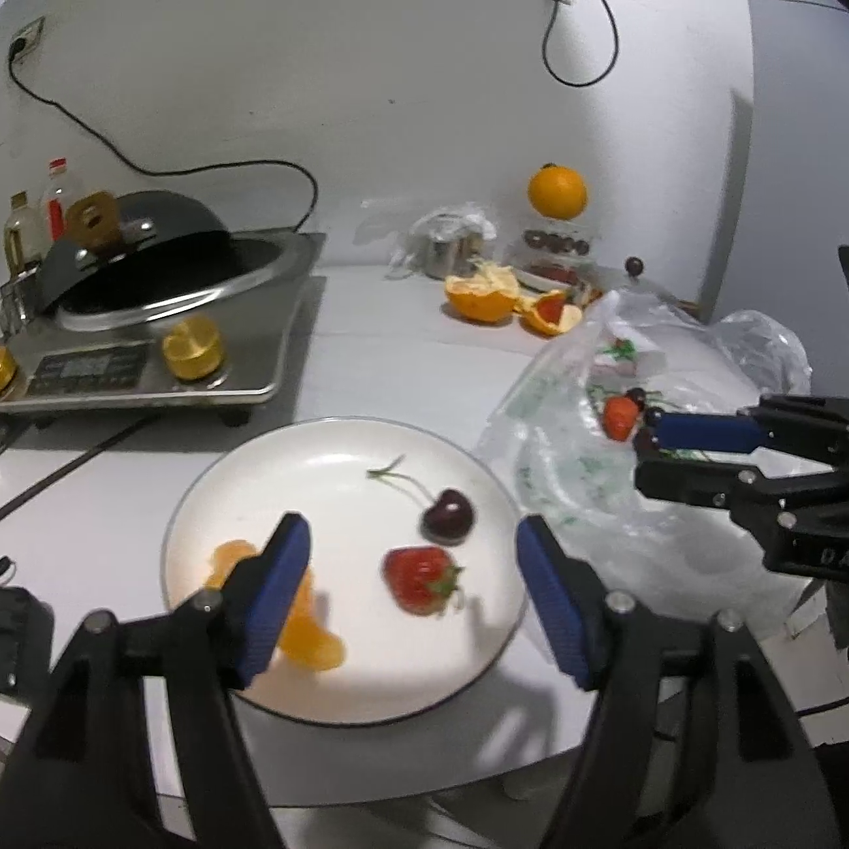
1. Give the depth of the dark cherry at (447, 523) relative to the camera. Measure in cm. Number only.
20.4
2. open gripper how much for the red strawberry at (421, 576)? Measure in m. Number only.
0.033
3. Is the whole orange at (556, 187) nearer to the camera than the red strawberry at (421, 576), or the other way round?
red strawberry
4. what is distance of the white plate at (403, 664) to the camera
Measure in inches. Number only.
6.2
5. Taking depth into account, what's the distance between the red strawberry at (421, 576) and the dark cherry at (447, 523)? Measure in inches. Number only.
1.6
